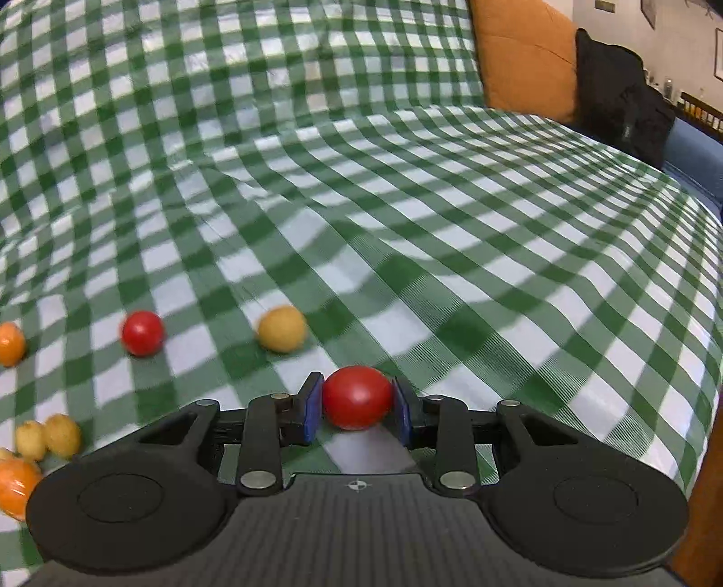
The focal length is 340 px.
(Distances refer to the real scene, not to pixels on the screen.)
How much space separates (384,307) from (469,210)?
169 millimetres

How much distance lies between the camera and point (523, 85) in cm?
59.8

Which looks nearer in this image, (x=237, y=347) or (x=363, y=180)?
(x=237, y=347)

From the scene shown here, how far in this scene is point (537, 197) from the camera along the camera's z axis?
1.123 ft

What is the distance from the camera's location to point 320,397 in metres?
0.126

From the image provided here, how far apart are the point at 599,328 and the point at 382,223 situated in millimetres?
195

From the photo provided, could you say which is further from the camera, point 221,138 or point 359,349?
point 221,138

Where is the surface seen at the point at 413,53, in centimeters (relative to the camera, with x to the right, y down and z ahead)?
(10.8, -48.2, 52.3)

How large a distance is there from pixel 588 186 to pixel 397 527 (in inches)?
20.32

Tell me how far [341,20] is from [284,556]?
0.652m

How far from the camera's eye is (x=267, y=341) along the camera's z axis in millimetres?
180

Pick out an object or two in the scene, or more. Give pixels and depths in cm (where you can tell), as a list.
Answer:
- black bag [619,104]
- yellow fruit [281,334]: 17.9 cm
- red tomato [357,396]: 12.4 cm
- orange cushion [524,63]: 57.3 cm

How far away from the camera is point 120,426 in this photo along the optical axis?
14.3 cm

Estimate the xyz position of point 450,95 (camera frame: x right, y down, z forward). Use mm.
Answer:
(197, -440, 606)

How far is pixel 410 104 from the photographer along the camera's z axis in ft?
1.883

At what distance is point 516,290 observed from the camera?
217 millimetres

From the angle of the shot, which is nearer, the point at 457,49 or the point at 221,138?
the point at 221,138

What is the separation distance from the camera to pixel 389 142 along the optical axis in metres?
0.445
